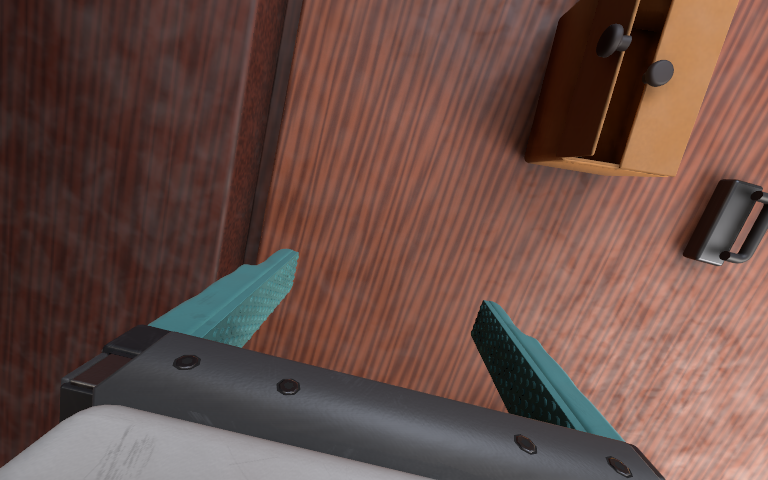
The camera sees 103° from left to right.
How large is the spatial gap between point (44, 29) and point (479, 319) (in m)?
0.675

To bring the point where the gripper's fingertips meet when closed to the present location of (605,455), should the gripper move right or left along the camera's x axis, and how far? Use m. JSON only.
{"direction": "right", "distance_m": 0.047}

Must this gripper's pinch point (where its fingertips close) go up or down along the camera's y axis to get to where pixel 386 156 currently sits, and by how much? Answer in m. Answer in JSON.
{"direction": "up", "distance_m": 0.174}

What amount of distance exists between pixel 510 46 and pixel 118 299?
0.759 metres

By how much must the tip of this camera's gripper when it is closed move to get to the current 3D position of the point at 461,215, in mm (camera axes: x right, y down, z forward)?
(134, -75, 359)

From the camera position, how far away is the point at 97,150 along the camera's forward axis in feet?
1.521

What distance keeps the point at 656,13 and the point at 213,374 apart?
632 mm

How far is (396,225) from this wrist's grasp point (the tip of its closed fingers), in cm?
37.0

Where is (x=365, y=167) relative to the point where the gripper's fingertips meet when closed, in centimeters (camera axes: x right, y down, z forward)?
(-3.3, -15.6, 34.5)

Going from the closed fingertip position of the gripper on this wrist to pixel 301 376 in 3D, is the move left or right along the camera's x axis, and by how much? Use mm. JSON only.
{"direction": "left", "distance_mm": 19}

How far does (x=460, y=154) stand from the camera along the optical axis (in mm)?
519

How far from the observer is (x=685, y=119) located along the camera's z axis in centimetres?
38.3

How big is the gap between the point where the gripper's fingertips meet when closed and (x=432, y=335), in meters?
0.447

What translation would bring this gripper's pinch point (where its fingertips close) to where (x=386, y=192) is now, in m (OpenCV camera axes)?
(0.003, -0.115, 0.353)

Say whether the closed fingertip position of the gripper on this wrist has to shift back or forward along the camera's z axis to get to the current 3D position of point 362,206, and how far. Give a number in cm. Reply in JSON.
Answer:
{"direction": "forward", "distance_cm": 35.9}

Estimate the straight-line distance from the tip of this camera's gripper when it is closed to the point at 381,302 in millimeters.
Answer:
407

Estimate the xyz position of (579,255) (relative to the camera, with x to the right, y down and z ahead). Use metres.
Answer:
(0.350, 0.028, 0.552)

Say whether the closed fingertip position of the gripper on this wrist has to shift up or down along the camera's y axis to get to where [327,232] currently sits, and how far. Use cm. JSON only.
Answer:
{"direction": "up", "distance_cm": 4.6}

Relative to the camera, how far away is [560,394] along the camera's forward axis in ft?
0.345

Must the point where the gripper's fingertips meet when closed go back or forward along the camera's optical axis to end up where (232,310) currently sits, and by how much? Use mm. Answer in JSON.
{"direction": "back", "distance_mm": 79}
